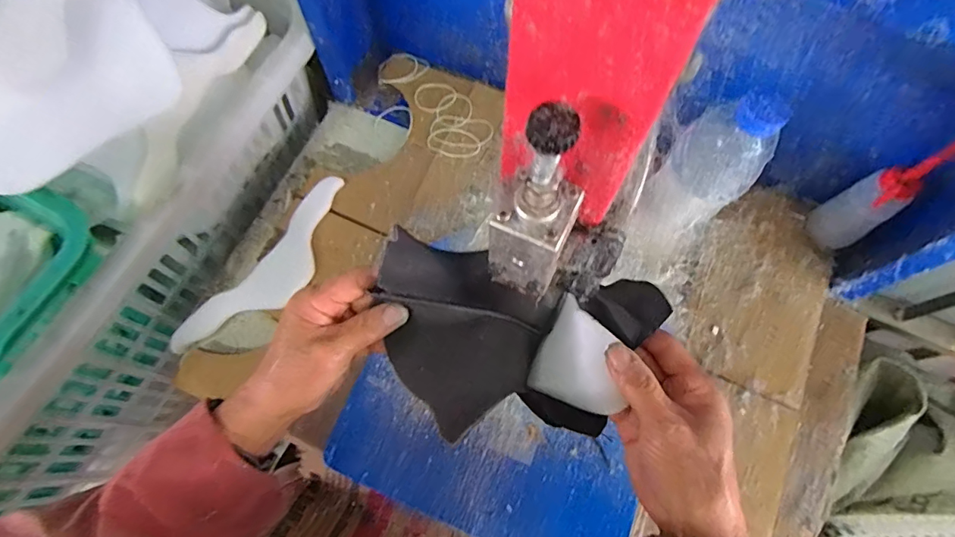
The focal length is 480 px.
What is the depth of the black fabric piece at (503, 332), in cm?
33.8
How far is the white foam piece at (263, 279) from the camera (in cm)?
55.0
